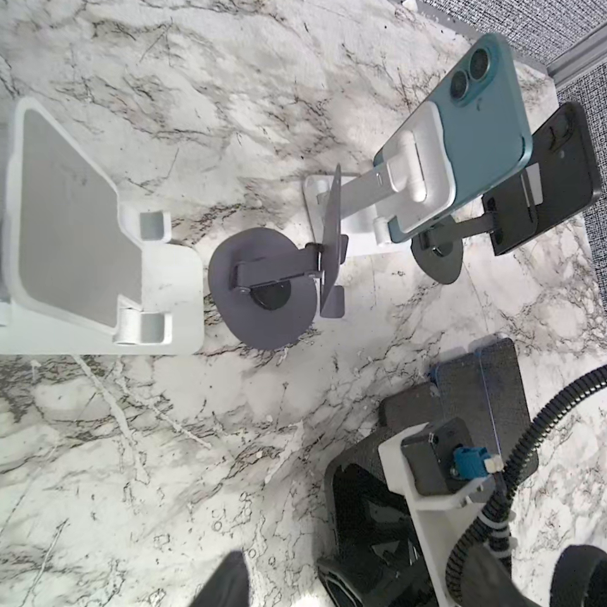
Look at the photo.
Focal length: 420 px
In the camera image, which side of the gripper is the teal phone at 485,139 on: left or right? Answer in JSON.

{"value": "right"}

Horizontally in the image, which side of the white stand at 71,250 is the gripper on? Answer in JSON.

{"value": "right"}

Seen from the camera, does the white stand at 71,250 have to move closer or farther to get over to the teal phone at 485,139? Answer in JSON.

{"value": "farther"}

